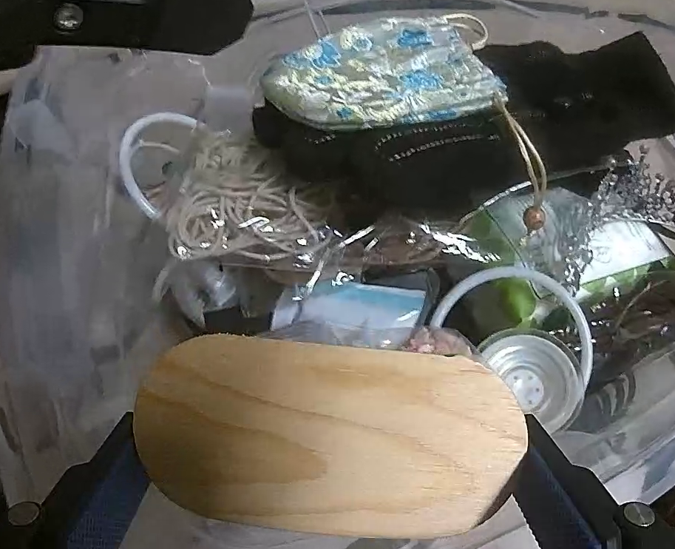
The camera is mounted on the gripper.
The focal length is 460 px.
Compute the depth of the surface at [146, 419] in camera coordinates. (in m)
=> From where the picture was taken, the surface at [146, 419] is about 0.092m away.
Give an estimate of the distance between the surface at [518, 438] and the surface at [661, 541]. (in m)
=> A straight line from the surface at [518, 438] to the surface at [661, 541] would be 0.042m long.
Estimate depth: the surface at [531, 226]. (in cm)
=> The estimated depth of the surface at [531, 226] from the camera is 20.3cm.
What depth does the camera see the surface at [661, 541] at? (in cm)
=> Along the camera's viewing axis, the surface at [661, 541] is 5.7cm out.
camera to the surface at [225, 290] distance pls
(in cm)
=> The surface at [225, 290] has a depth from the camera of 22.0cm.
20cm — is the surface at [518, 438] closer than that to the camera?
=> Yes
